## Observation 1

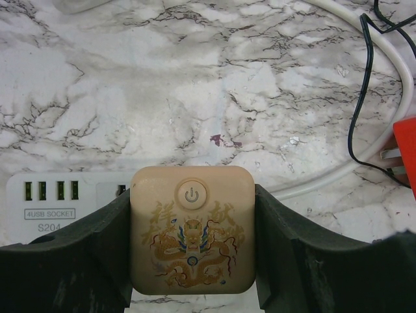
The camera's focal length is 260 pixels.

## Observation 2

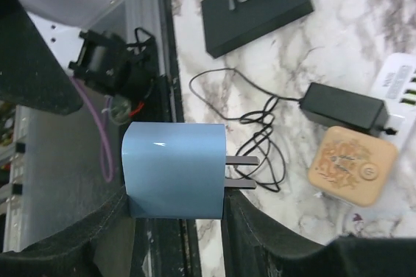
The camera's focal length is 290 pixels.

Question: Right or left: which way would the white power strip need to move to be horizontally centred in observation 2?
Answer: left

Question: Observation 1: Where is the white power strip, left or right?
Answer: left

